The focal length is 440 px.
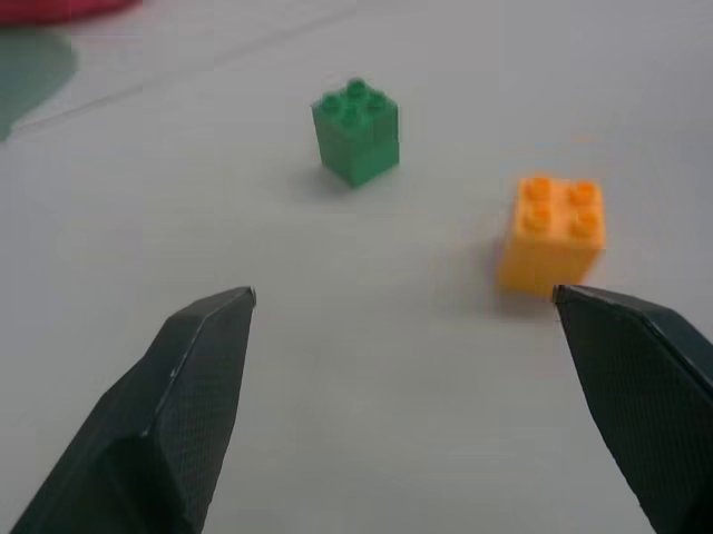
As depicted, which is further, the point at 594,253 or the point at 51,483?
the point at 594,253

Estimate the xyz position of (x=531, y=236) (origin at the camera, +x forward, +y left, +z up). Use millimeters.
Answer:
(149, -60, 11)

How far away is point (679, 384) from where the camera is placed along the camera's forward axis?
0.204 ft

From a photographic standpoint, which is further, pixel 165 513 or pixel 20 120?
pixel 20 120

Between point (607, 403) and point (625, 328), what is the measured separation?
0.01 metres

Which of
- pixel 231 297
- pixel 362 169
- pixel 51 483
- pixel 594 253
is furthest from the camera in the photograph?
pixel 362 169

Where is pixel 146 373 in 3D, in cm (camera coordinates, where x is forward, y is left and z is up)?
(6.3, 3.0, -1.5)

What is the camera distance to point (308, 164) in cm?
22.9

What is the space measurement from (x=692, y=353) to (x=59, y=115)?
13.80 inches

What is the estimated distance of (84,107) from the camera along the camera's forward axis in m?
0.29

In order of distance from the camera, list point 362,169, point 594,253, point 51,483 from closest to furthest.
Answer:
point 51,483, point 594,253, point 362,169

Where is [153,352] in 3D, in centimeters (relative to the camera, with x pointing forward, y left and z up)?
(6.6, 3.1, -1.3)

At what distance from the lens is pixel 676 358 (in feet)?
0.21

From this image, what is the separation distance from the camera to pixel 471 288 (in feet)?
0.56

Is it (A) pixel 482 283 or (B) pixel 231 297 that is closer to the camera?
(B) pixel 231 297

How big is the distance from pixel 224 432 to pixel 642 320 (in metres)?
0.07

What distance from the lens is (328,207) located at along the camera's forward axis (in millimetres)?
210

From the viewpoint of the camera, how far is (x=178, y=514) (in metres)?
0.06

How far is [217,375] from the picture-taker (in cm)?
7.6

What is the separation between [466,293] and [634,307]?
9.6cm

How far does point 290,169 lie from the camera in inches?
8.96

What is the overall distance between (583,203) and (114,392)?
0.15 meters

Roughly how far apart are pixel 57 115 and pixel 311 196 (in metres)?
0.20
